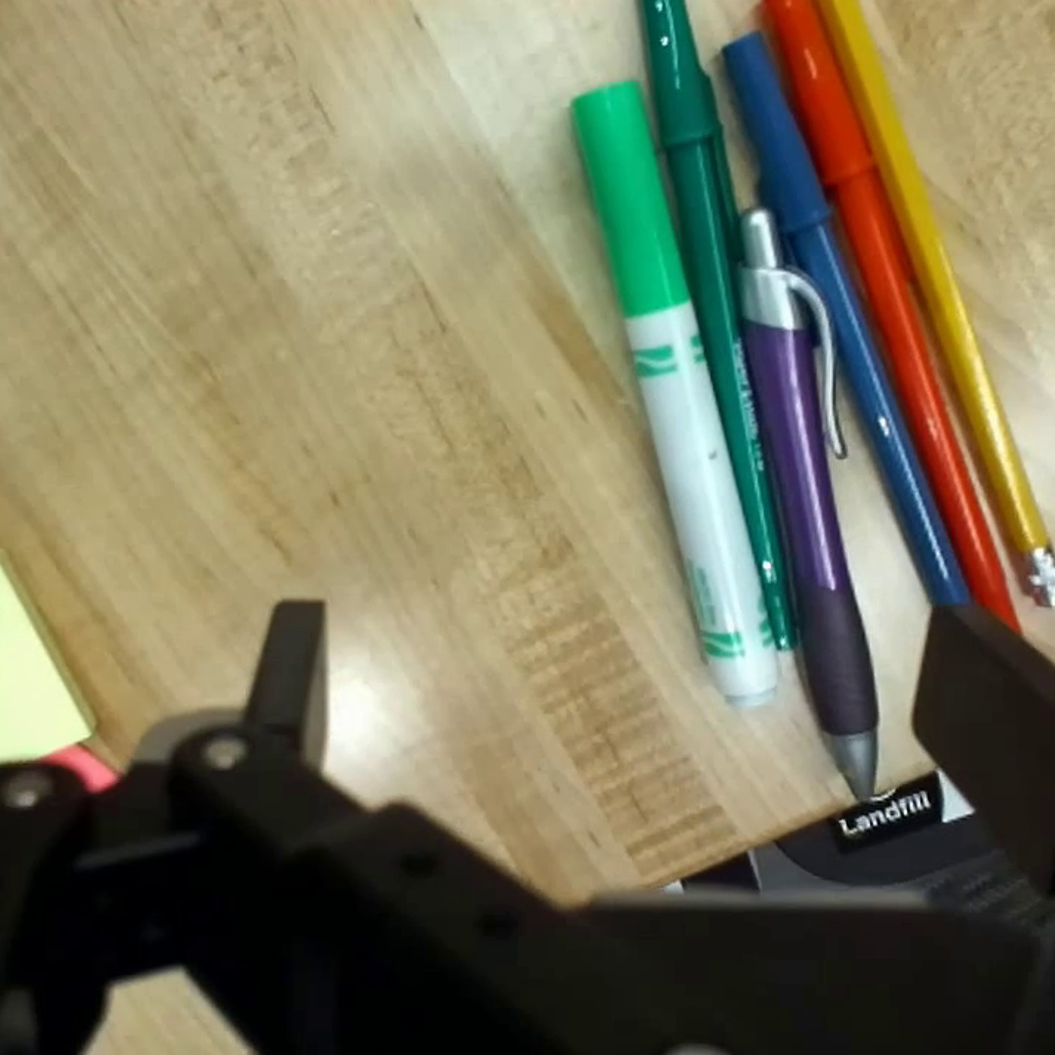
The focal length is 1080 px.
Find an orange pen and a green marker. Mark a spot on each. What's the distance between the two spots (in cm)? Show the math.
Orange pen: pixel (821, 102), depth ~ 21.5 cm
Green marker: pixel (611, 117), depth ~ 21.7 cm
Gap across the image ~ 4.1 cm
Depth gap = 21.7 - 21.5 = 0.2 cm
Distance = sqrt(gap across the image**2 + depth gap**2) = sqrt(4.1**2 + 0.2**2) = 4.1 cm
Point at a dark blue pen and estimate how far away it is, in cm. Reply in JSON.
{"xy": [789, 179], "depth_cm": 21.9}
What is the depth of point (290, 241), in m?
0.239
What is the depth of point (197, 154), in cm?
23.5
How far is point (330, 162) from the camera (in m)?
0.234
